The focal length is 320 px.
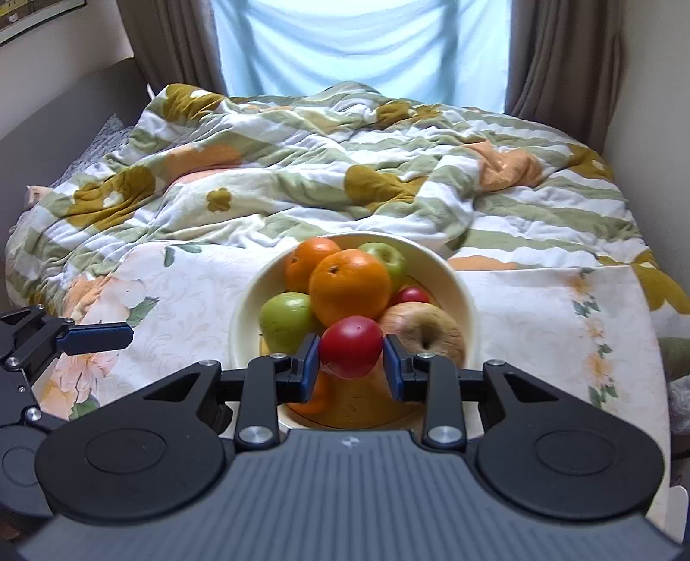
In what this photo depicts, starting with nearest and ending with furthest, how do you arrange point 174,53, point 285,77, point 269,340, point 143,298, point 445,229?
point 269,340, point 143,298, point 445,229, point 174,53, point 285,77

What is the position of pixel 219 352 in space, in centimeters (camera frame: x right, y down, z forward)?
(-11.5, 7.8, 26.4)

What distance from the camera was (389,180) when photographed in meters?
0.655

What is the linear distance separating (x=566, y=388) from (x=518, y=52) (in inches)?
47.82

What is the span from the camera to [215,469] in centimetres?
4.4

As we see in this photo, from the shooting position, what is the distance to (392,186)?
64.7 centimetres

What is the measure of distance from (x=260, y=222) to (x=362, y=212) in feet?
0.713

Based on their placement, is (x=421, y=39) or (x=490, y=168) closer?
(x=490, y=168)

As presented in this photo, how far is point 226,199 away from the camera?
0.683 meters

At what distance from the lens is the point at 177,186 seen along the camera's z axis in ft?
2.424

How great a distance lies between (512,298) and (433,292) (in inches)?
3.37

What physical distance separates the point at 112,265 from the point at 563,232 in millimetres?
1040

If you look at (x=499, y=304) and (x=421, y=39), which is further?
(x=421, y=39)

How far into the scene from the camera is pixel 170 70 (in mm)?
1101

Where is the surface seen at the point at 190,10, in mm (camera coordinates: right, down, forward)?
(-661, -1067, 898)

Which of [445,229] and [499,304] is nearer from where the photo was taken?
[499,304]

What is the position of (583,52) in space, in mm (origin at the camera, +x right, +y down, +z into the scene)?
(867, -786, 744)

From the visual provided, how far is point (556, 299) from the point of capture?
276 mm

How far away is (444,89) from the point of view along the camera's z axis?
119.4 centimetres

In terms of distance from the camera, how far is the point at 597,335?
0.238m

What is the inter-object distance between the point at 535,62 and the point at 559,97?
0.566 ft

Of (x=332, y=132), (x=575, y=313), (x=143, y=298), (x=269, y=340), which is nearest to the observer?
(x=269, y=340)

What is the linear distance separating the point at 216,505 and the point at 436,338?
0.178 m
